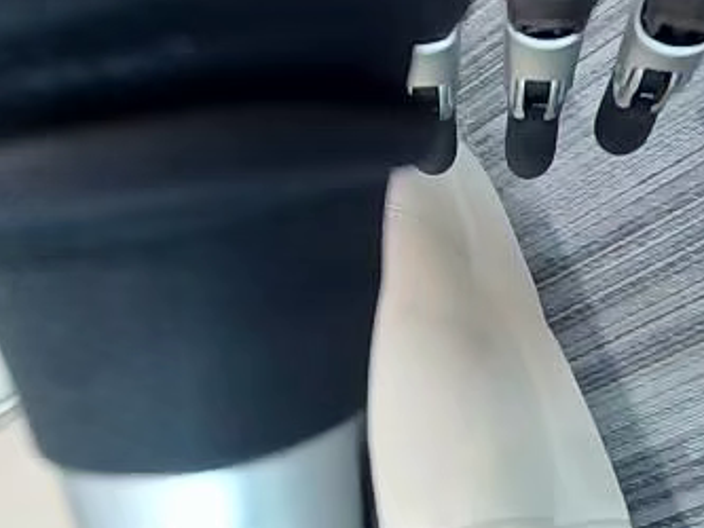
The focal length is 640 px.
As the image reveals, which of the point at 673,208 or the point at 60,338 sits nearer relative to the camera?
the point at 60,338

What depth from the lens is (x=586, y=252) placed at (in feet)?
2.279

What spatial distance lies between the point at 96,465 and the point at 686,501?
24.58 inches

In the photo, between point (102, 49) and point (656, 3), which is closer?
point (102, 49)

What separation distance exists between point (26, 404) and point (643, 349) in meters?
0.650

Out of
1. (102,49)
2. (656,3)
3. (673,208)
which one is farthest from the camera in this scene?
(673,208)

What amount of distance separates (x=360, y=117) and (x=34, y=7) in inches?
0.91

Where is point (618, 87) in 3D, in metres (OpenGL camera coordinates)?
(0.066, 0.044, -0.154)

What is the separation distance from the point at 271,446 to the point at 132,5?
3.4cm

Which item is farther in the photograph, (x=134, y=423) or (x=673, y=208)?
(x=673, y=208)

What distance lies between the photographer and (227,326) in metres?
0.052

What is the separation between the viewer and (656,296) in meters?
0.630

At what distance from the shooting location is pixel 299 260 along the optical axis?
0.053 metres

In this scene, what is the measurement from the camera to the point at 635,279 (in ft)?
2.131

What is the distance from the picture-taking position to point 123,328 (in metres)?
0.053

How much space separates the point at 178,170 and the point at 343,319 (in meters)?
0.018

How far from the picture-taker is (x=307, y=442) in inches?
2.12

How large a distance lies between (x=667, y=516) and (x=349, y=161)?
627 mm

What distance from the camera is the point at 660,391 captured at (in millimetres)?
592

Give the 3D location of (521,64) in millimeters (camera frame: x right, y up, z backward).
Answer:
(39, 46, -147)

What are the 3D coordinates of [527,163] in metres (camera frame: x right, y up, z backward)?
(0.056, 0.032, -0.200)

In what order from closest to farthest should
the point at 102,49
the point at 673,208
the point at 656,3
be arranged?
the point at 102,49 < the point at 656,3 < the point at 673,208

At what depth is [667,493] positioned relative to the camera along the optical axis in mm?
556
